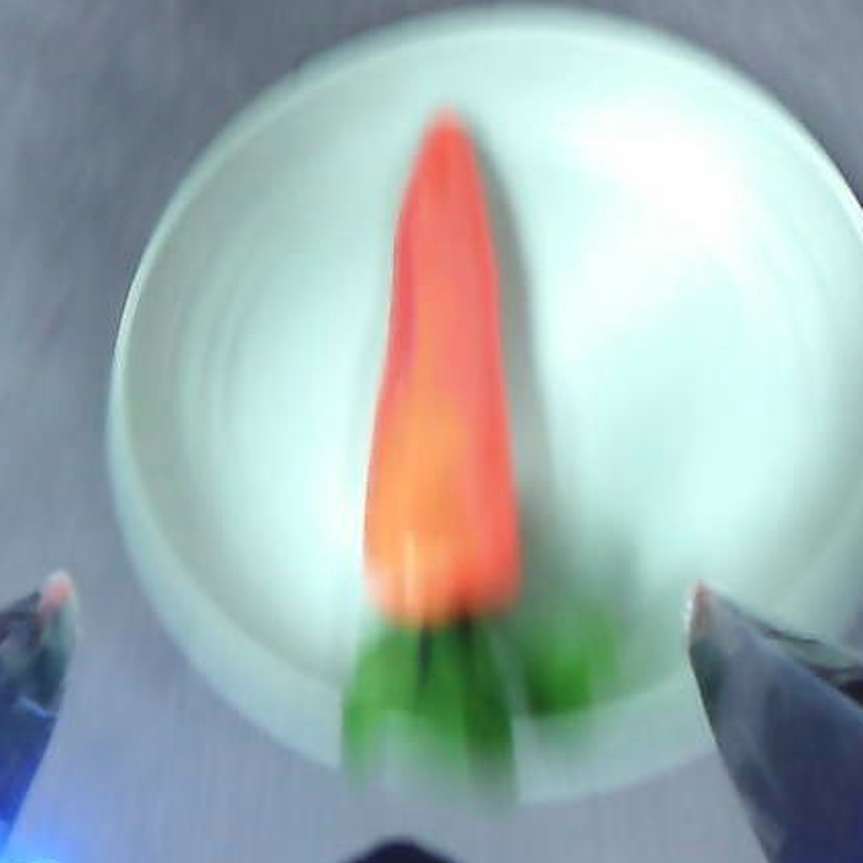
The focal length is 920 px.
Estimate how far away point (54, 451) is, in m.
0.277
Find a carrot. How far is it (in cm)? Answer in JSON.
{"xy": [439, 504], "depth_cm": 21.3}
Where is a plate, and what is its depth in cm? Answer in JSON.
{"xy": [711, 360], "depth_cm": 24.0}
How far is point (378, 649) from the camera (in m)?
0.224
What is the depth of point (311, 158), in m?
0.270
